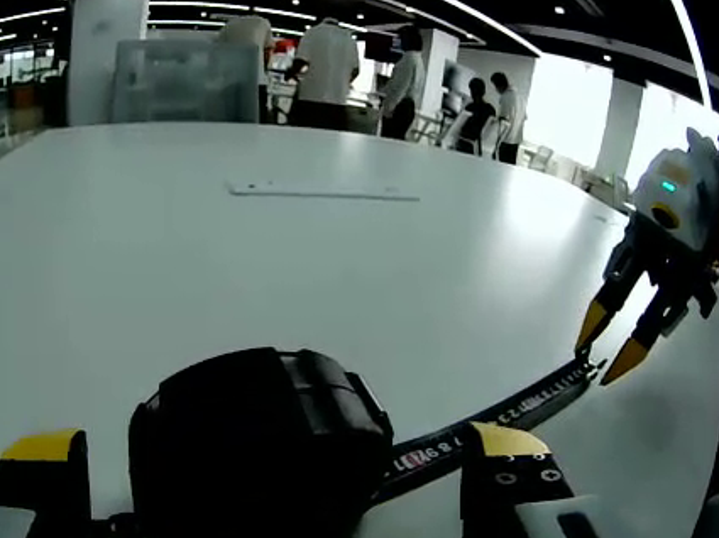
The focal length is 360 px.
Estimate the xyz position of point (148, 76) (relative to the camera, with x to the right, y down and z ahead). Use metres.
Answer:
(-0.617, -0.589, 0.831)

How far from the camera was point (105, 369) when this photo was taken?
0.16 metres

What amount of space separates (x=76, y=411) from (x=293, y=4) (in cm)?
666.9

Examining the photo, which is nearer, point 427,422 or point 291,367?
point 291,367

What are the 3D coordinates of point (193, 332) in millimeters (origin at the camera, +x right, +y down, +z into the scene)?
(-102, 41, 204)

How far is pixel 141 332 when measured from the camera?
19.0 cm

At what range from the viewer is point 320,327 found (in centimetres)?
23.8

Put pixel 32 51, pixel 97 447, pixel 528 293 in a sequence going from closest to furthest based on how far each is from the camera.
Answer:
pixel 97 447 → pixel 528 293 → pixel 32 51

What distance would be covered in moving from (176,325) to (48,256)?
0.16 metres

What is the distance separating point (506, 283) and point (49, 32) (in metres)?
6.57

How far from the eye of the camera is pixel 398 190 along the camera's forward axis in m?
0.54

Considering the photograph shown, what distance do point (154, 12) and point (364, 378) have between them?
6594 millimetres

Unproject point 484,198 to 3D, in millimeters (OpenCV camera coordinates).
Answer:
(234, -125, 624)

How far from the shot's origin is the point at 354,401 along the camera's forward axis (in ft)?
0.31

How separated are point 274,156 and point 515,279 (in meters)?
0.44

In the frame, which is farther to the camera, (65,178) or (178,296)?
(65,178)

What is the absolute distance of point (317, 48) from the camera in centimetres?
247.3

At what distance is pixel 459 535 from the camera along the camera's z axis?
129 mm

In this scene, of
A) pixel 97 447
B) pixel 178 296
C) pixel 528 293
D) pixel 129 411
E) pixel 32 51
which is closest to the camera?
pixel 97 447

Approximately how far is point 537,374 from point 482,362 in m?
0.05

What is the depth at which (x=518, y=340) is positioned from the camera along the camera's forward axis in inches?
10.60

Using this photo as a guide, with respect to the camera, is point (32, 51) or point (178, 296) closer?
point (178, 296)

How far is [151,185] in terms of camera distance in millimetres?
388
